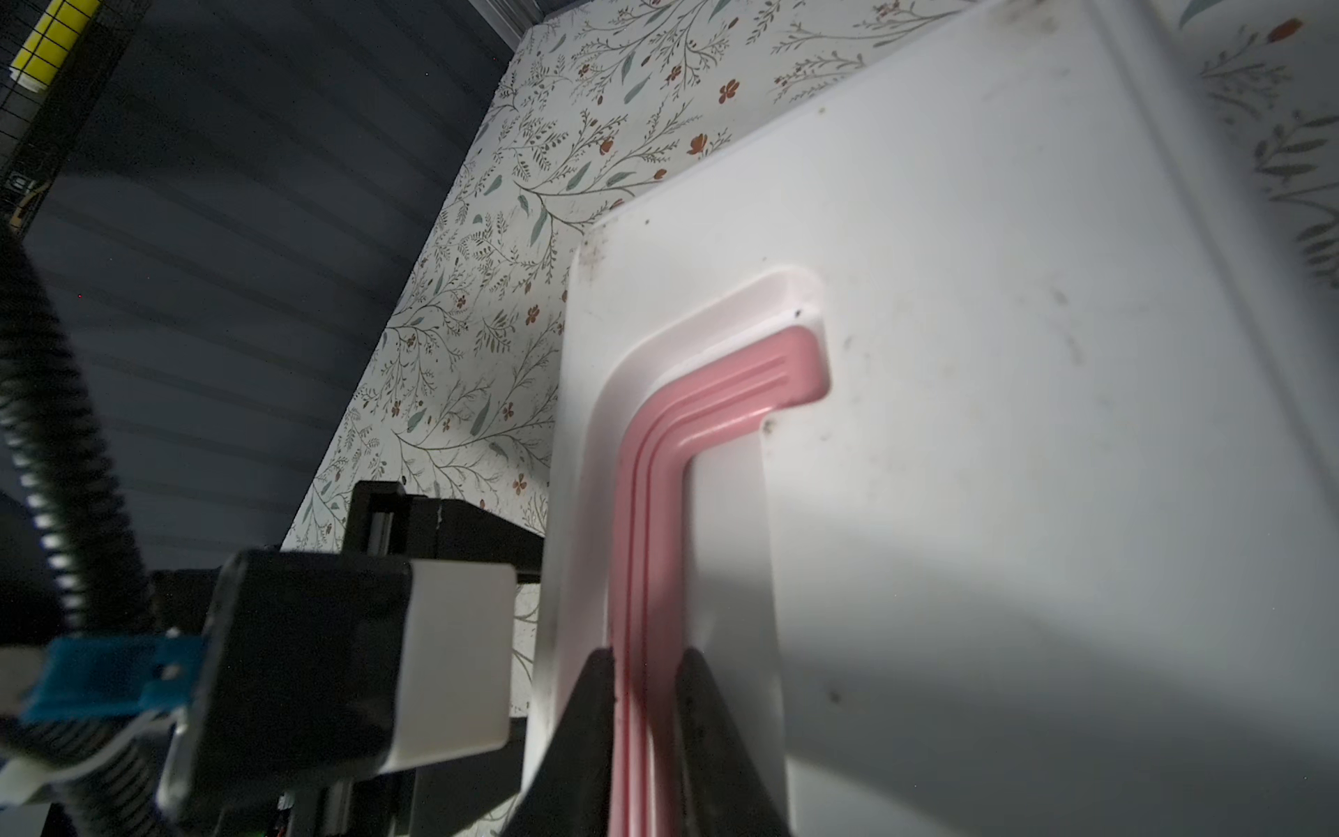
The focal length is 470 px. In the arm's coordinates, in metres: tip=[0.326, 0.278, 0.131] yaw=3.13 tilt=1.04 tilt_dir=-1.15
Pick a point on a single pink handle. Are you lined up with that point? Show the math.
Single pink handle: at (653, 465)
Spot straight below the gripper: (640, 676)
Error right in the picture ≈ 0.003 m
Error up in the picture ≈ 0.041 m
Picture right, in the arm's axes = (cos(yaw), sin(yaw)) = (cos(3.13), sin(3.13)) = (-1.000, 0.012)
Picture up, in the arm's axes = (-sin(yaw), cos(yaw)) = (-0.012, -1.000)
Move = error right * picture right + error up * picture up = 0.003 * (-1.000, 0.012) + 0.041 * (-0.012, -1.000) = (-0.003, -0.041) m
Goal = tip + move = (0.326, 0.278) + (-0.003, -0.041) = (0.323, 0.237) m
Distance to move = sqrt((-0.003)^2 + (-0.041)^2) = 0.041 m
Lined up (within 0.02 m)? 0.041 >= 0.02, so no
